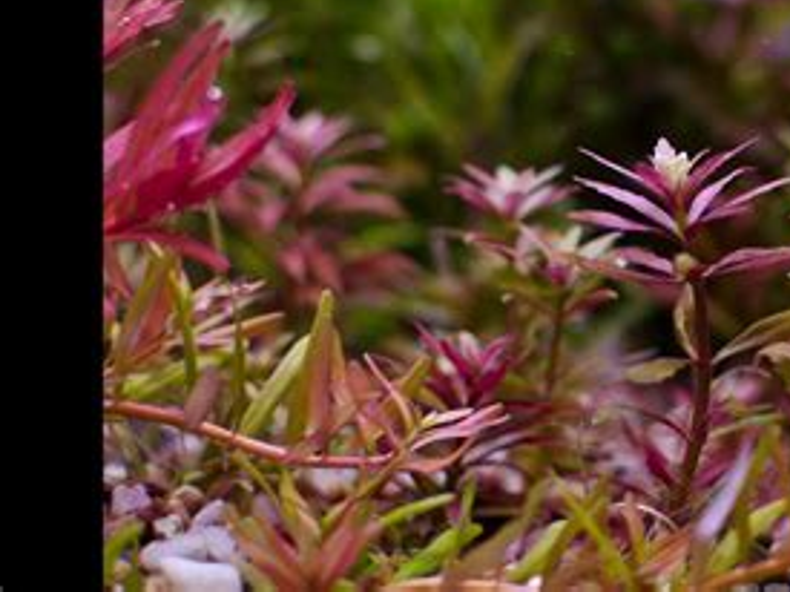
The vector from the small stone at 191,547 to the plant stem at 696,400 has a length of 7 centimetres.
